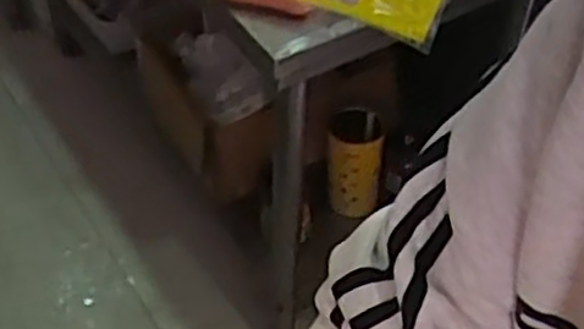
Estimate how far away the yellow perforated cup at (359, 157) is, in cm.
152.2
